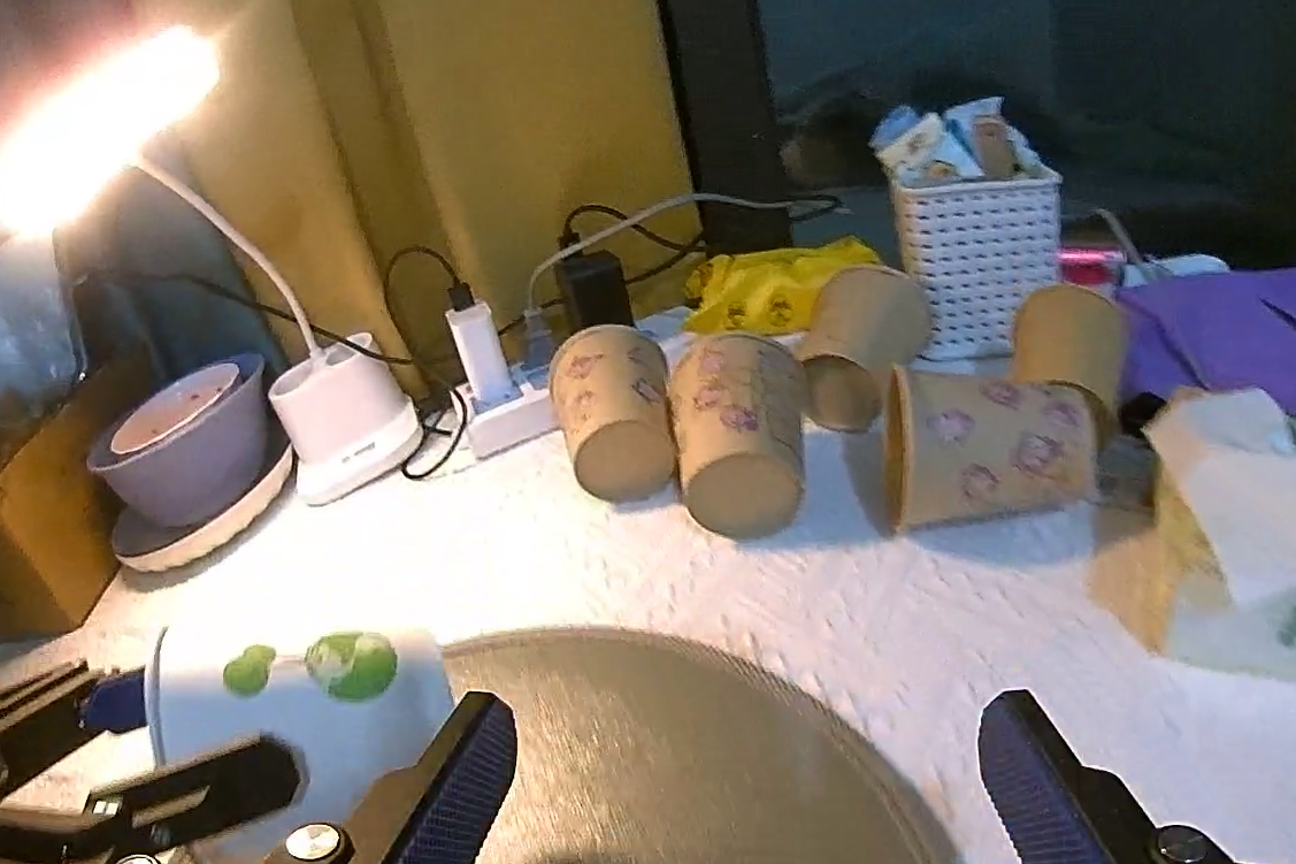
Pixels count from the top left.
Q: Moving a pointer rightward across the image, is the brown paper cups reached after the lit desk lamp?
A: yes
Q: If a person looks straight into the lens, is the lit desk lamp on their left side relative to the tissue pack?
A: no
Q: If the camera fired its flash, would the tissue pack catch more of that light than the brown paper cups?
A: yes
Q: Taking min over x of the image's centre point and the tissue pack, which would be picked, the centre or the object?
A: the centre
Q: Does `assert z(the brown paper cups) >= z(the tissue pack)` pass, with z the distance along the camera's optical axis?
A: yes
